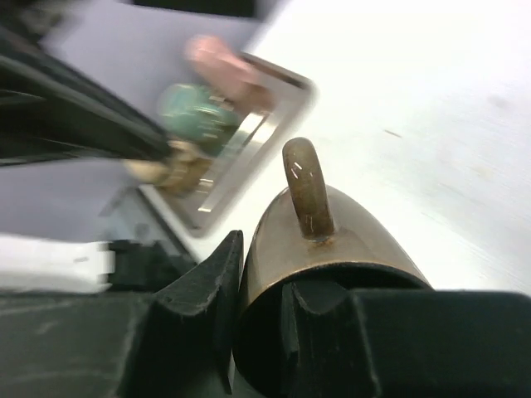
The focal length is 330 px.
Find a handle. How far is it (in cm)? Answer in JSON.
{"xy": [303, 170], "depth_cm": 9.0}
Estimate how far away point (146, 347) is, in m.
0.033
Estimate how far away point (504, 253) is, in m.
0.344
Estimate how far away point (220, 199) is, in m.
0.583
